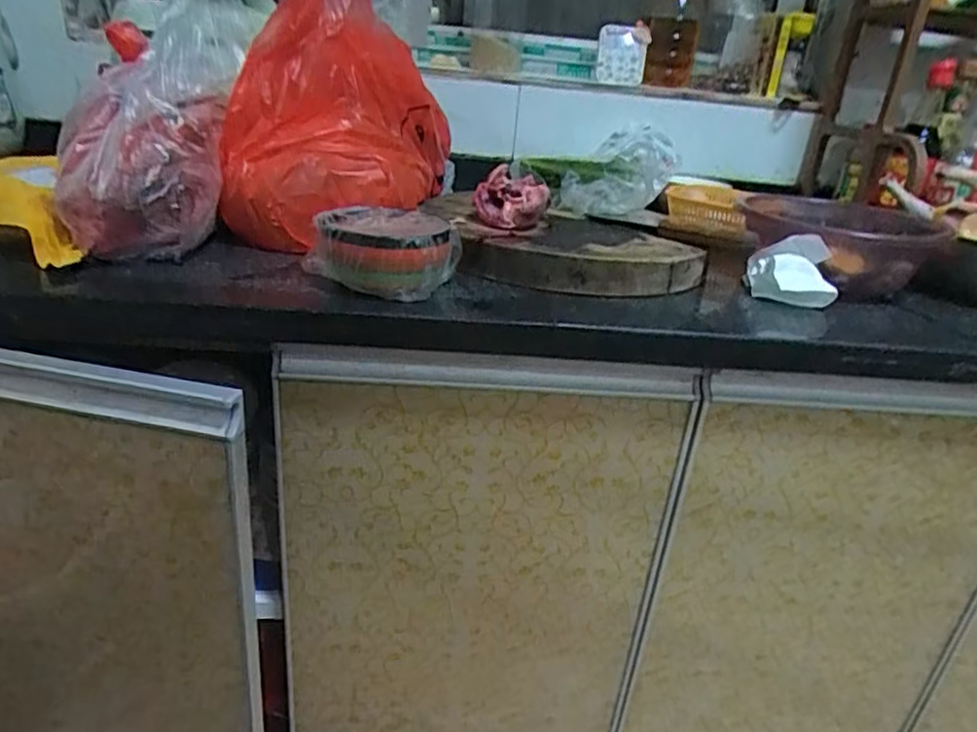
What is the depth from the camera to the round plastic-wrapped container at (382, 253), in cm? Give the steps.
Edge pixels: (314, 223), (459, 260)
Actual span across the line of sight ≈ 13.9 cm
Apparent span = √((459 - 314)² + (260 - 223)²) = 150 px
Focal length ≈ 660 px
Depth = focal length × actual span / apparent span = 660 × 13.9 / 150 = 61.2 cm
